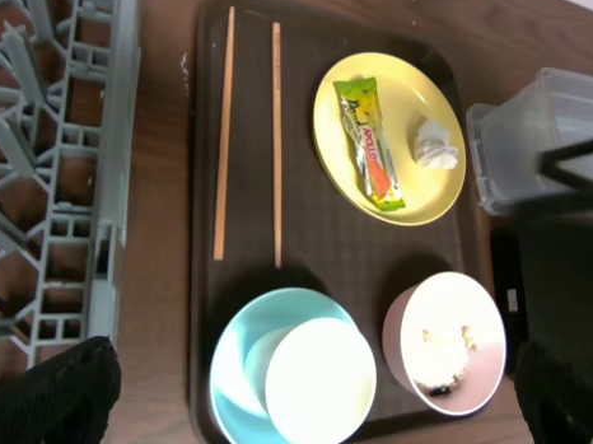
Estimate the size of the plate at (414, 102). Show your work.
Real size ≈ 17.9 cm
Edge pixels: (389, 56), (389, 222)
Apparent size = 222 - 56 = 166 px
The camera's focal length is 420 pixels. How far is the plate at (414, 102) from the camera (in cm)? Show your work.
Distance = focal length × real size / apparent size = 420 × 17.9 / 166 = 45.3 cm
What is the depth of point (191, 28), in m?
0.37
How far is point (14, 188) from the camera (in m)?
0.28
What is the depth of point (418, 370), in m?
0.38
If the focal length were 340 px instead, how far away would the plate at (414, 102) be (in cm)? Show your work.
Distance = focal length × real size / apparent size = 340 × 17.9 / 166 = 36.7 cm
